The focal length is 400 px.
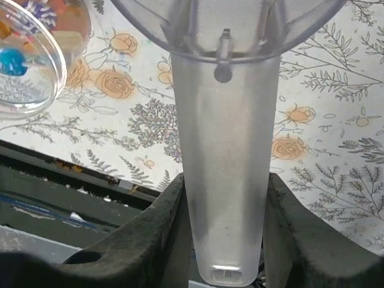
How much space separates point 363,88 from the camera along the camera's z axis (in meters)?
0.276

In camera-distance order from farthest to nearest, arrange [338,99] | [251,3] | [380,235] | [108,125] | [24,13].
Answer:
[380,235] > [108,125] > [338,99] > [24,13] > [251,3]

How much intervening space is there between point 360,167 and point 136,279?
12.39 inches

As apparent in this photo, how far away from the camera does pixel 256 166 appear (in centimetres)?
10.4

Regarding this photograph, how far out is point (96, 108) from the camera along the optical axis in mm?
336

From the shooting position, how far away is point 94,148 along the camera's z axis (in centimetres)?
37.5

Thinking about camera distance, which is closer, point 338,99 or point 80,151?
point 338,99

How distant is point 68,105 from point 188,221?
0.810 ft

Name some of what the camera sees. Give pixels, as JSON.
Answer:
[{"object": "clear plastic scoop", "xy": [223, 136]}]

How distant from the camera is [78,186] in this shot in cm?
42.7

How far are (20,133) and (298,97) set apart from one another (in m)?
0.248

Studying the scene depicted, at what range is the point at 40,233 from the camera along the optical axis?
0.500 meters

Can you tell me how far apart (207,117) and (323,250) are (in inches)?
1.53

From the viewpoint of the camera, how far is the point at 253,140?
98mm

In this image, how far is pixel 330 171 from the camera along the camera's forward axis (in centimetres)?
34.3

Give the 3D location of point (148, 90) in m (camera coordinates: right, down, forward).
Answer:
(-0.033, -0.041, 0.312)

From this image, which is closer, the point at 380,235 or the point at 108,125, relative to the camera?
the point at 108,125

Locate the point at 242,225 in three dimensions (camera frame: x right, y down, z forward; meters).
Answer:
(0.015, 0.024, 0.119)
